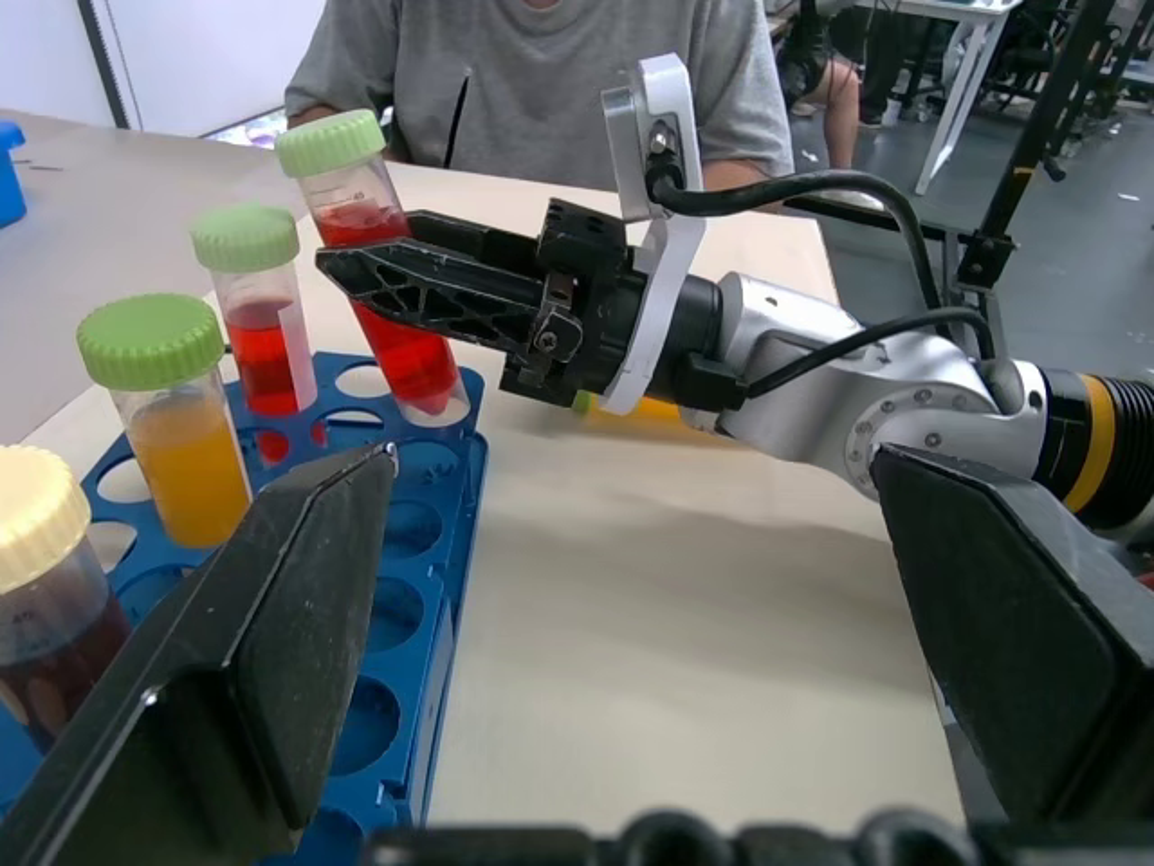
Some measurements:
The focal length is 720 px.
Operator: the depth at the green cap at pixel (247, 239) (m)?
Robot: 0.238
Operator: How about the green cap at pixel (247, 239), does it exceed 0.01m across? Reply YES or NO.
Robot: YES.
